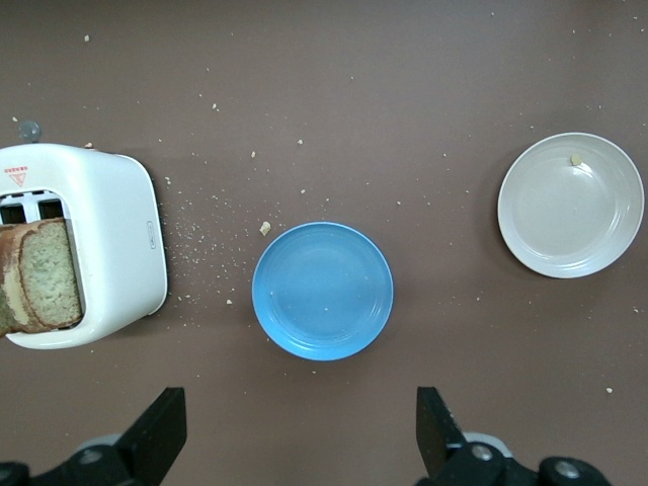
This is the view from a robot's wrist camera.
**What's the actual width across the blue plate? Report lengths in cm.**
19.7 centimetres

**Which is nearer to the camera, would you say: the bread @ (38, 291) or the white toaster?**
The bread

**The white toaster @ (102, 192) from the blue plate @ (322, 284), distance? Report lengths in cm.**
29.8 centimetres

